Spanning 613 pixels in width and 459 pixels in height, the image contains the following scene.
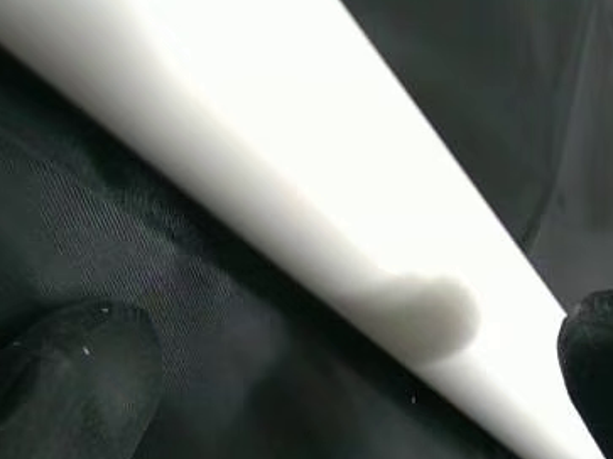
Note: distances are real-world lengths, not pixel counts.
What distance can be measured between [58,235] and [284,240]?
3.4 centimetres

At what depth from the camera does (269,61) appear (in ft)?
0.308

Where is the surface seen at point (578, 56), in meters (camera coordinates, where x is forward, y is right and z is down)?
(0.269, 0.105, -0.066)

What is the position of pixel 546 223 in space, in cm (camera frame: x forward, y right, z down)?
(21.5, 7.5, -0.1)

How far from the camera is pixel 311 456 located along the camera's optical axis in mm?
128

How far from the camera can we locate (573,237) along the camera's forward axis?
0.755ft

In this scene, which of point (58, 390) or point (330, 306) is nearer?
point (58, 390)

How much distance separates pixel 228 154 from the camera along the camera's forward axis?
0.096 meters

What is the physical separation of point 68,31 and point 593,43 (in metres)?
0.258

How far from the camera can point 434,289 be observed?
4.74 inches

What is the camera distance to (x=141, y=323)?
0.309 feet

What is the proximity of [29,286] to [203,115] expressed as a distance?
0.033 metres

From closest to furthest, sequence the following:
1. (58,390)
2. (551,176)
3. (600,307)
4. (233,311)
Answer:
(58,390) → (600,307) → (233,311) → (551,176)

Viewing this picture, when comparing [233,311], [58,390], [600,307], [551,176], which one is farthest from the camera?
[551,176]

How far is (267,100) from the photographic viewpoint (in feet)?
0.312

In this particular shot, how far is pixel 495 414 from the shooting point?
0.469 ft

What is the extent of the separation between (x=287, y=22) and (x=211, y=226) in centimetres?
3.5

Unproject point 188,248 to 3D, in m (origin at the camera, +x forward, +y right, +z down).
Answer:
(0.111, -0.019, 0.003)

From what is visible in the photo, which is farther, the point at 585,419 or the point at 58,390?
the point at 585,419

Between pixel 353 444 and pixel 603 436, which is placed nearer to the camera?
pixel 603 436

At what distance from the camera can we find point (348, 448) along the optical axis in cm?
13.5

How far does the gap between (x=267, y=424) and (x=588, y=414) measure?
5.6 cm
